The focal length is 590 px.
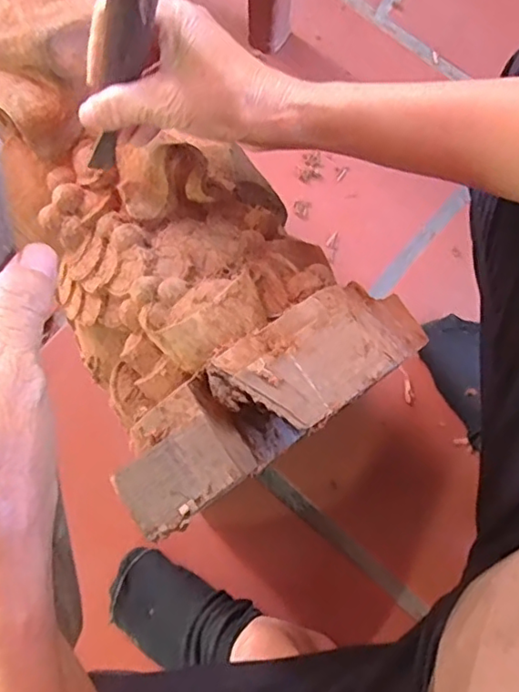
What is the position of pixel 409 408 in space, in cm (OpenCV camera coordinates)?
(16.0, 6.6, 63.5)

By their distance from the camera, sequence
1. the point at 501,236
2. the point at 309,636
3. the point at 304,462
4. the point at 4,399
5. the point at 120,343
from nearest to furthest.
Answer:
the point at 4,399 < the point at 501,236 < the point at 120,343 < the point at 309,636 < the point at 304,462

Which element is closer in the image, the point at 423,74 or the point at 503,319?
the point at 503,319

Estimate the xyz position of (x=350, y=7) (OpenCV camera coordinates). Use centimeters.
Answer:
(11.7, -43.7, 75.2)

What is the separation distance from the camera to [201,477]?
33.5 centimetres

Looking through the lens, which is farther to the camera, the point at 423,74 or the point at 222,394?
the point at 423,74

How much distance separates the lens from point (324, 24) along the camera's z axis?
0.742 m

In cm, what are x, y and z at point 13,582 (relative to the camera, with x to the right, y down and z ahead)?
(-7.5, 7.2, 18.1)

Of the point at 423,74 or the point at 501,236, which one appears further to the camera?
the point at 423,74

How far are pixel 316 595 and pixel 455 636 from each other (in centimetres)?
32.0

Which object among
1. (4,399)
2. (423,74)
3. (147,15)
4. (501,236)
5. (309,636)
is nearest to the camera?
(4,399)

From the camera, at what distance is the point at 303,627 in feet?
1.915

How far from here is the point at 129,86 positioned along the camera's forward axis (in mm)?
331

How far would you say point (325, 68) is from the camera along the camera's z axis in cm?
74.1

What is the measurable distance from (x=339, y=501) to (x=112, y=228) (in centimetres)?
37.3

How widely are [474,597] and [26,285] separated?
26.7cm

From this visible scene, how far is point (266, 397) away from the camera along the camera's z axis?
34.5cm

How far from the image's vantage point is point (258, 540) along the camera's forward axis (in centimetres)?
61.1

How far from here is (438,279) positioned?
0.674 metres

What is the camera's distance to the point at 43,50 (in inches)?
15.74

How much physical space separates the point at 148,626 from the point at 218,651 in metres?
0.079

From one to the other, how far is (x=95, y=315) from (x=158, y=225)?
3.07 inches

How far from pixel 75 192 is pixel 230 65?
6.13 inches
